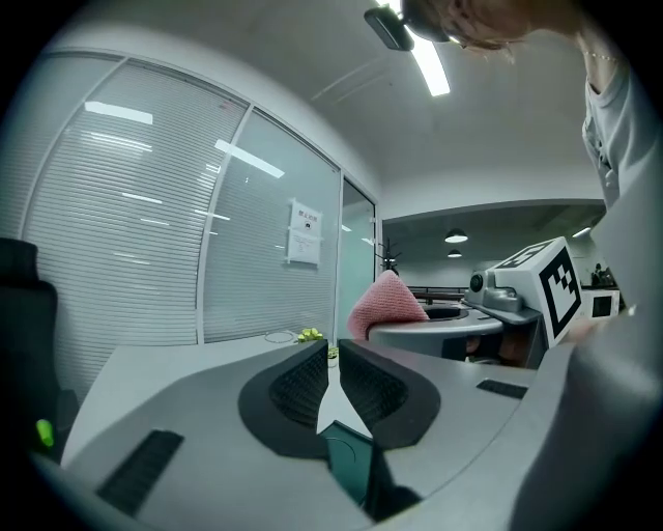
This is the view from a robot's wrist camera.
which is deeper the point at 268,281 or the point at 195,263
Answer:
the point at 268,281
Which has the lower depth value, the point at 320,307 or the point at 459,197?
Answer:
the point at 320,307
How far is the point at 329,187 from me, looking through this camera?
Answer:
1.4 m
Tell me how far into the scene the point at 317,144 sits, measured from the camera.
Answer:
1.2 m
distance the point at 268,281 and the point at 320,307
Answer:
0.5 m
At what distance from the camera does the point at 357,151 appear?
Answer:
1.8 m
